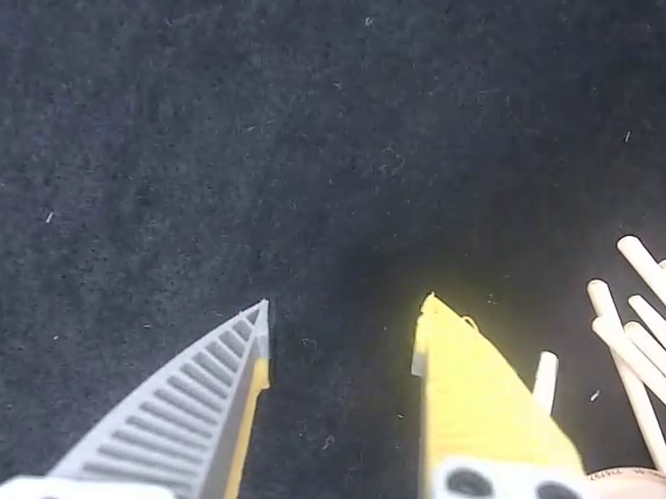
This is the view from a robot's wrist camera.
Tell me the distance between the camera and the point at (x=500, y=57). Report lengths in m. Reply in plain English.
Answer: Looks like 0.141 meters.
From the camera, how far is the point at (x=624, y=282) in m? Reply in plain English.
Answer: I'd say 0.159 meters.
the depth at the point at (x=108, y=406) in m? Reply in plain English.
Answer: Roughly 0.160 meters.
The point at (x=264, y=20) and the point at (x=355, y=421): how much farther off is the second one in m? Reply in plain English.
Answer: Roughly 0.030 meters.
